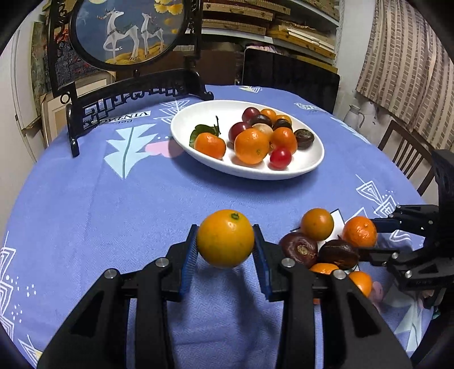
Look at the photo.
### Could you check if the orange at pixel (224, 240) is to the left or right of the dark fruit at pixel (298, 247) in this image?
left

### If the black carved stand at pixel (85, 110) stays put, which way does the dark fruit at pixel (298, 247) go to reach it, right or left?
left

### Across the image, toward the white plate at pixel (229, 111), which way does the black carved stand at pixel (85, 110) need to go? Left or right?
right

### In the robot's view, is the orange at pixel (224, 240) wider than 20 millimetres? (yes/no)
yes

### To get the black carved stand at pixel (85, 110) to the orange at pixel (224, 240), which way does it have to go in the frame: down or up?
down

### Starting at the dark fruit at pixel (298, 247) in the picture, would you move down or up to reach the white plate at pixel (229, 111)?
up

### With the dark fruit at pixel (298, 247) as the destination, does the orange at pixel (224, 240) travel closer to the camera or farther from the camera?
farther

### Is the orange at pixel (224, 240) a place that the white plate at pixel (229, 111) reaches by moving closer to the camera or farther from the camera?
closer

